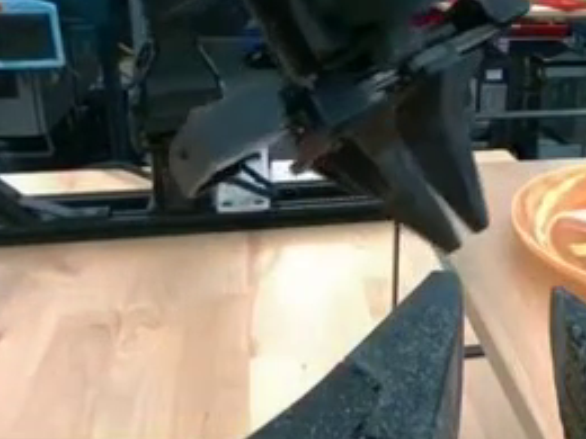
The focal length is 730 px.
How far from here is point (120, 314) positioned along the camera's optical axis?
589 millimetres

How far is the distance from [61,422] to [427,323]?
0.44m

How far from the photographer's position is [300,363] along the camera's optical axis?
20.32 inches

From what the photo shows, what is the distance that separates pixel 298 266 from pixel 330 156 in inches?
12.54

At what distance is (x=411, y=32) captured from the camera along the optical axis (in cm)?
31.1

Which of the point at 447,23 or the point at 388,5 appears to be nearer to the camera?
the point at 388,5

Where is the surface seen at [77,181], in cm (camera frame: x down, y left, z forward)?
(-4.3, 22.4, 83.3)

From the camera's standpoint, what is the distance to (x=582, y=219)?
0.36m

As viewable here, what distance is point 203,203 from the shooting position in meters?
0.72

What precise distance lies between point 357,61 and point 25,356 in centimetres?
35.4

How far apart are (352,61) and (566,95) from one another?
2.85m

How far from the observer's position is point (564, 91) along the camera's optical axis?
2.88 metres

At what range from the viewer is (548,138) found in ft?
9.81

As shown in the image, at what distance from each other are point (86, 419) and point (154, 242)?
0.780 feet

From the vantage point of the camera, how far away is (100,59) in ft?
8.98

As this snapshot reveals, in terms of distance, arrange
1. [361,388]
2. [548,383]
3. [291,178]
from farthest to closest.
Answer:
[291,178] > [548,383] > [361,388]

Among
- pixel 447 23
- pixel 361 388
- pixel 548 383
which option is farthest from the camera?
pixel 447 23

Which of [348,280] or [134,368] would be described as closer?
[134,368]

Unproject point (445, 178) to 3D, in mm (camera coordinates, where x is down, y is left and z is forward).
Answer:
(-19, -71, 334)

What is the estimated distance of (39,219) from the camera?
2.299ft

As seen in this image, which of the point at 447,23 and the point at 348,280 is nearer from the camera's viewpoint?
the point at 447,23

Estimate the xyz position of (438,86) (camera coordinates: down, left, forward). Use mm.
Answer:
(-61, -67, 325)

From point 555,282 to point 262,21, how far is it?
0.17m
